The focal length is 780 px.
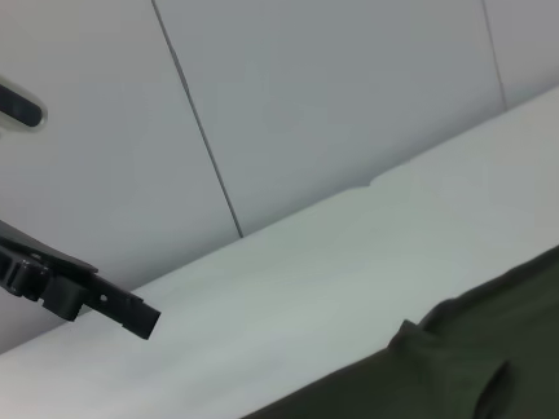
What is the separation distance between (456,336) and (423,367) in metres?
0.042

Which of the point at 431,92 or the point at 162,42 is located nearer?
the point at 162,42

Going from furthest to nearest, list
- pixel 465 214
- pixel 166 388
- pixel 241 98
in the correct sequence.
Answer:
pixel 241 98, pixel 465 214, pixel 166 388

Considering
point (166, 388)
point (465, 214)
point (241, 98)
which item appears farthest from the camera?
point (241, 98)

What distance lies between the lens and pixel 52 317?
0.859 meters

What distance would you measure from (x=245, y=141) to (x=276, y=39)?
11.8cm

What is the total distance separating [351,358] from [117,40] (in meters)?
0.426

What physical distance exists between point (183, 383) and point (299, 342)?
0.335 feet

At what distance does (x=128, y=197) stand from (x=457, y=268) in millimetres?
376

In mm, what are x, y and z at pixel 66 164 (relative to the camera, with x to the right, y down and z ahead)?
(-226, -47, 828)

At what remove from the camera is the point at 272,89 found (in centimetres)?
89.4

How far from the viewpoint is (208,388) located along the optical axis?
0.621m

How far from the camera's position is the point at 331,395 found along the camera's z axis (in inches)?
21.65

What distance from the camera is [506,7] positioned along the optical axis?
98.2cm

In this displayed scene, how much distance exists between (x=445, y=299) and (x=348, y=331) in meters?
0.081

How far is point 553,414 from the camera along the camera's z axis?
1.541 ft

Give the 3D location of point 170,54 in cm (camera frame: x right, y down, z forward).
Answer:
(-11.7, -16.5, 84.0)

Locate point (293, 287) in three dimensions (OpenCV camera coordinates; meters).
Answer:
(0.013, 0.074, 0.739)

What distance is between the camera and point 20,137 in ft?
2.635

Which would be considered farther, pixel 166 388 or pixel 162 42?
pixel 162 42

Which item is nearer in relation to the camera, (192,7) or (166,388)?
(166,388)

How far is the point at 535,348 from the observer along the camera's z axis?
53.5cm

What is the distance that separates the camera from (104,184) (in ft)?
2.785
